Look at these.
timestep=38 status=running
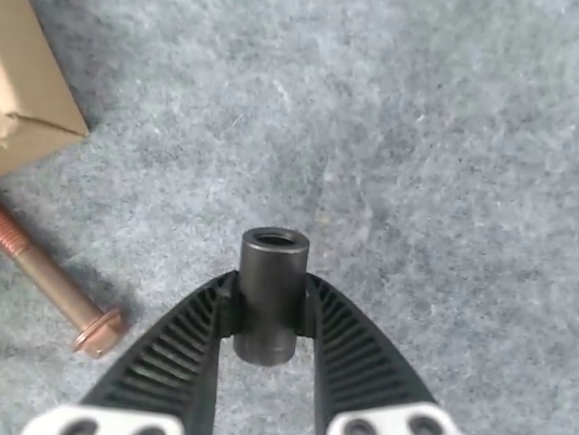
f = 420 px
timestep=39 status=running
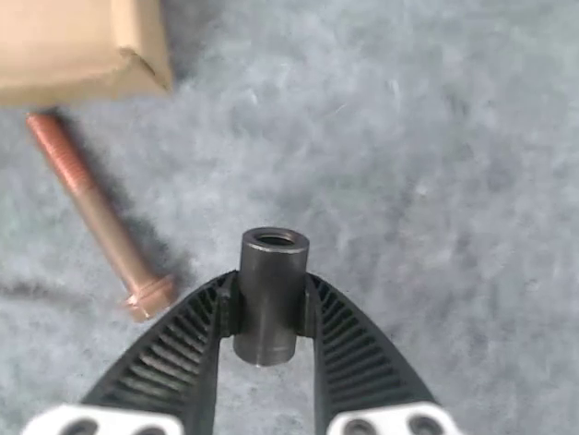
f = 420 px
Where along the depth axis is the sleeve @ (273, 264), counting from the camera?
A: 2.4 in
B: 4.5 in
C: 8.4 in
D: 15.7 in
B
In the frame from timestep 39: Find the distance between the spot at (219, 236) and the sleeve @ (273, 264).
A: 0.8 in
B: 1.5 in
B
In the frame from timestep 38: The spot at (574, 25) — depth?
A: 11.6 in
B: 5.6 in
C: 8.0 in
B
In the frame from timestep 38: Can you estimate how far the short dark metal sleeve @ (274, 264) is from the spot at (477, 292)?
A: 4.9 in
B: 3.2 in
B
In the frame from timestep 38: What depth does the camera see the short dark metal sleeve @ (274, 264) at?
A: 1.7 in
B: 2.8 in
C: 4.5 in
C
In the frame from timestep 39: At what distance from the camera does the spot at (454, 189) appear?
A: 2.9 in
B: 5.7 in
B
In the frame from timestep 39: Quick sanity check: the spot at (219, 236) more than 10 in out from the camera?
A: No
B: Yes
A
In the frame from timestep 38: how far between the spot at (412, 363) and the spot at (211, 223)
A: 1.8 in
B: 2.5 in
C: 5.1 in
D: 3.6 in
D
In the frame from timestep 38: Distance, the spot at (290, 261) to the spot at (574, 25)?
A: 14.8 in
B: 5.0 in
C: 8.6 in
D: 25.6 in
B
